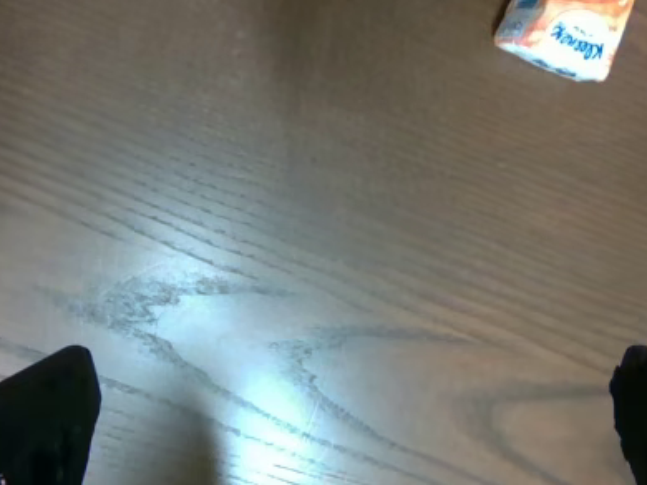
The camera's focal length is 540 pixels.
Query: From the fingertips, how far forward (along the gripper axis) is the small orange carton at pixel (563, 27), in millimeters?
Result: 188 millimeters or so.
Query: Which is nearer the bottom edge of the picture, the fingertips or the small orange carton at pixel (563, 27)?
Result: The fingertips are nearer the bottom of the picture than the small orange carton at pixel (563, 27).
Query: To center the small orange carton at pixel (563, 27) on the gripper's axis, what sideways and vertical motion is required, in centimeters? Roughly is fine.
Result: Shift 10 centimeters right and 3 centimeters up.
